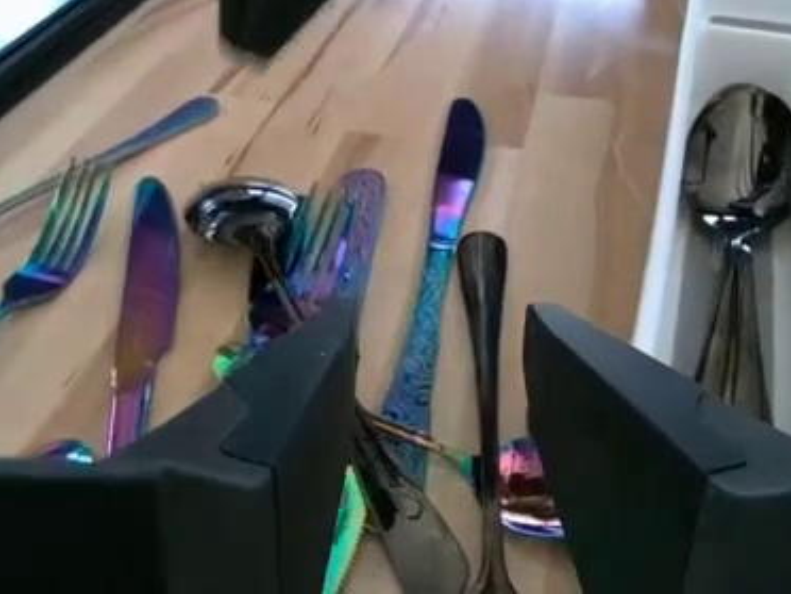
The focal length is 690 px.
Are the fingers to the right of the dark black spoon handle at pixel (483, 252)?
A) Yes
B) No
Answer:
B
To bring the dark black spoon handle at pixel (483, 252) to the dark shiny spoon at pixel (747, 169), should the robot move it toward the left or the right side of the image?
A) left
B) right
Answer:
B
